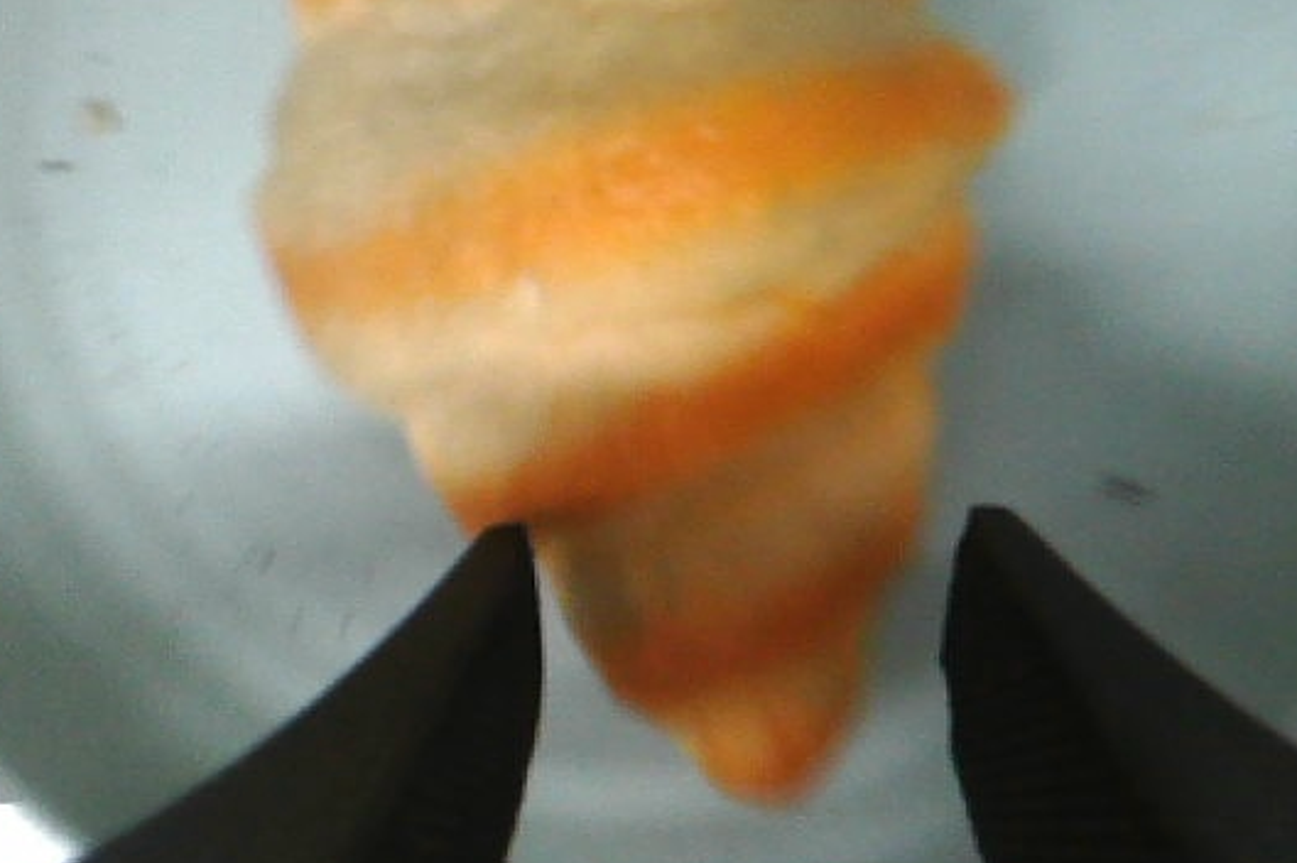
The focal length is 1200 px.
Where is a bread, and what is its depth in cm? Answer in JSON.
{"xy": [611, 246], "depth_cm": 11.7}
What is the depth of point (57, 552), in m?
0.144
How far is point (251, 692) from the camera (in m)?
0.146
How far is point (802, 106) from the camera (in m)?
0.121
